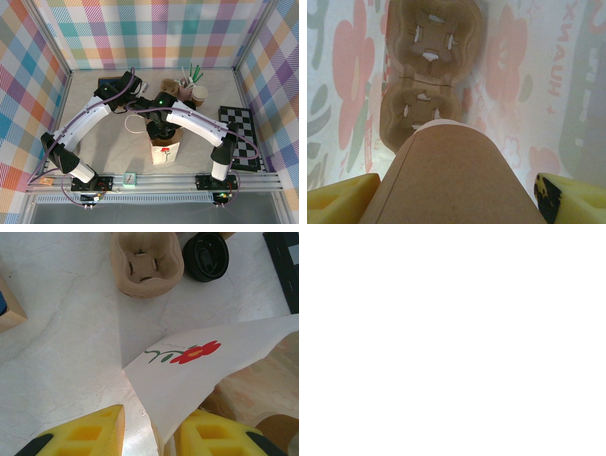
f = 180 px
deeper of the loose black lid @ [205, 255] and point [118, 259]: the loose black lid @ [205, 255]
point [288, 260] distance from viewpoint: 392 mm
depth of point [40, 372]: 300 mm
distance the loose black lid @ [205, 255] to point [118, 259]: 188 mm
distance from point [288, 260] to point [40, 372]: 539 mm
